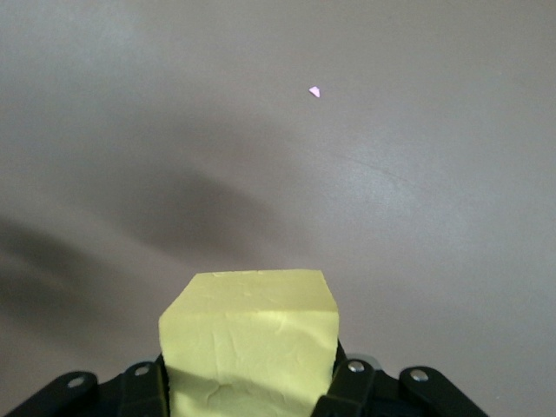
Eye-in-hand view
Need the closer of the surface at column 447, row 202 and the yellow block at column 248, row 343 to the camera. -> Looks like the yellow block at column 248, row 343.
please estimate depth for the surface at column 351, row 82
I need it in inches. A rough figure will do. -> The surface at column 351, row 82 sits about 12 inches away.
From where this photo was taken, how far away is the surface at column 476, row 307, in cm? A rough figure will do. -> Close to 33 centimeters.
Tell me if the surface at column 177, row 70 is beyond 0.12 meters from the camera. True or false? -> True
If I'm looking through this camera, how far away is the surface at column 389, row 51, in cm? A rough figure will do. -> The surface at column 389, row 51 sits about 29 centimeters away.
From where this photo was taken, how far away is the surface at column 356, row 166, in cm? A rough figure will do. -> Its depth is about 31 centimeters.
